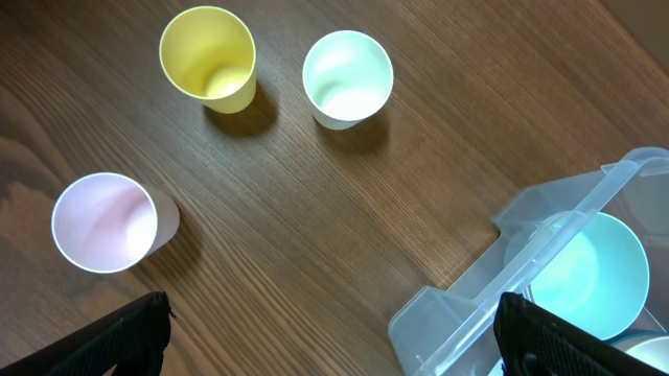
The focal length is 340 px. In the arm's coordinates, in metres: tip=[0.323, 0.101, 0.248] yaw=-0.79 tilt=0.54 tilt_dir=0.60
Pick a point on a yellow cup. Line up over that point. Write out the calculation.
Yellow cup: at (207, 46)
Going straight down, the gripper lands at: (308, 239)
Gap right in the picture ≈ -0.098 m
Gap up in the picture ≈ 0.183 m
Picture right, in the arm's axes = (cos(yaw), sin(yaw)) = (cos(-0.79), sin(-0.79)) = (0.704, -0.710)
Picture up, in the arm's axes = (-sin(yaw), cos(yaw)) = (0.710, 0.704)
Move = gap right · picture right + gap up · picture up = -0.098 · (0.704, -0.710) + 0.183 · (0.710, 0.704) = (0.061, 0.198) m
Target = tip + move = (0.323, 0.101) + (0.061, 0.198) = (0.384, 0.299) m
Length of the move = √(0.061² + 0.198²) = 0.207 m
Lined up already (within 0.02 m)? 0.207 ≥ 0.02, so no
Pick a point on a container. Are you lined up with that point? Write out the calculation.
Container: at (638, 204)
Going straight down, the gripper lands at: (308, 239)
Gap right in the picture ≈ 0.286 m
Gap up in the picture ≈ 0.035 m
Picture right, in the arm's axes = (cos(yaw), sin(yaw)) = (cos(-0.79), sin(-0.79)) = (0.704, -0.710)
Picture up, in the arm's axes = (-sin(yaw), cos(yaw)) = (0.710, 0.704)
Move = gap right · picture right + gap up · picture up = 0.286 · (0.704, -0.710) + 0.035 · (0.710, 0.704) = (0.226, -0.178) m
Target = tip + move = (0.323, 0.101) + (0.226, -0.178) = (0.549, -0.077) m
Length of the move = √(0.226² + (-0.178)²) = 0.288 m
Lined up (within 0.02 m)? 0.288 ≥ 0.02, so no
